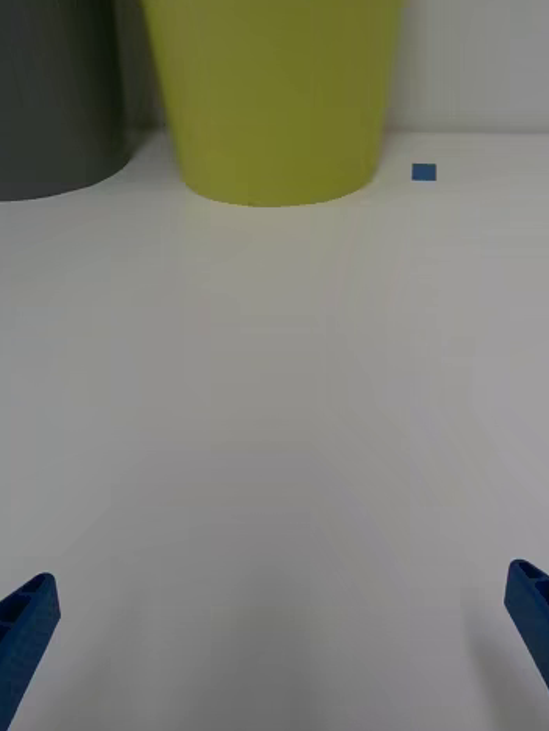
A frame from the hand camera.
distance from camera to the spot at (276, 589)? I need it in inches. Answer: Close to 7.5 inches.
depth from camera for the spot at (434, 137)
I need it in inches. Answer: I'd say 22.3 inches.
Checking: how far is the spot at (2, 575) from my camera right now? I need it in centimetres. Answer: I'd say 20.0 centimetres.
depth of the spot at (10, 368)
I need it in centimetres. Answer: Roughly 30.0 centimetres from the viewpoint.
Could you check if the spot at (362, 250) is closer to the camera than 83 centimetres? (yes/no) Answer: yes
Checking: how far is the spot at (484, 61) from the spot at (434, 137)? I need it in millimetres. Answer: Somewhere around 70 millimetres.
